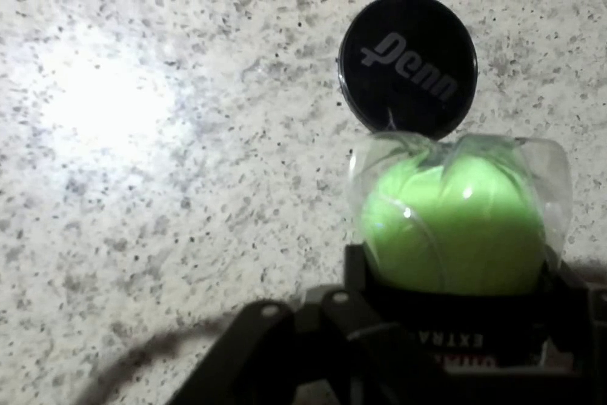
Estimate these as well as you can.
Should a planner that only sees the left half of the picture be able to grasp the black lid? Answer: no
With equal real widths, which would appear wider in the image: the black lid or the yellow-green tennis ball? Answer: the yellow-green tennis ball
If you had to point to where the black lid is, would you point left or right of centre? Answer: right
